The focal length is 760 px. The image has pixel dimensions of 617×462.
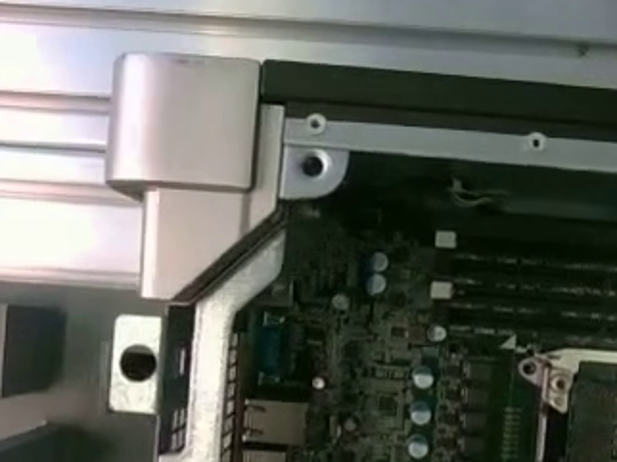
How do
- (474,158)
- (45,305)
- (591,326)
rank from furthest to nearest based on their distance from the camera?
(45,305), (591,326), (474,158)

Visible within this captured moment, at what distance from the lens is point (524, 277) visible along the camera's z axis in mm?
315

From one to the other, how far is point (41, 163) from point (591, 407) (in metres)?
0.266

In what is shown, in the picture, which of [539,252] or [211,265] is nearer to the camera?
[211,265]

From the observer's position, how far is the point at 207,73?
0.179 metres

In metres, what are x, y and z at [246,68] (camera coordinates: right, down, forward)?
(-0.014, -0.036, 0.178)

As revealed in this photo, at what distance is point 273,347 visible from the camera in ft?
1.045

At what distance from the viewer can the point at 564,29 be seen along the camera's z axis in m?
0.348

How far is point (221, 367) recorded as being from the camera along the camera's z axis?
18.8cm

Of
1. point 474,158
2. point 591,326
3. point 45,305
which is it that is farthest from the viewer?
point 45,305

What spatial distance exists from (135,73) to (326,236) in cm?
15.7

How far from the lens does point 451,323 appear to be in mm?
315

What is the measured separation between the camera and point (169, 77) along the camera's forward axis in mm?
180

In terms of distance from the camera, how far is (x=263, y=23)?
0.358 m

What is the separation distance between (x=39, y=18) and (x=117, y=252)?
0.369 ft

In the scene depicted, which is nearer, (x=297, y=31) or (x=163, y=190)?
(x=163, y=190)

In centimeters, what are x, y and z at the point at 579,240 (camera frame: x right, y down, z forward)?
(11.5, 0.4, 31.5)

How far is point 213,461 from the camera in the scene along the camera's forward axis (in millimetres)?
186

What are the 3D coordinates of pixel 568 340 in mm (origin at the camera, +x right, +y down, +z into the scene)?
(110, 46, 311)

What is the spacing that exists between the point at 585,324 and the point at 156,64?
21.3cm

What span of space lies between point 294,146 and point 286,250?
2.8 cm

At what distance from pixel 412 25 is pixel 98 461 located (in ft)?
0.790

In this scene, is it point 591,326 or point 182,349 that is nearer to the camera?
point 182,349
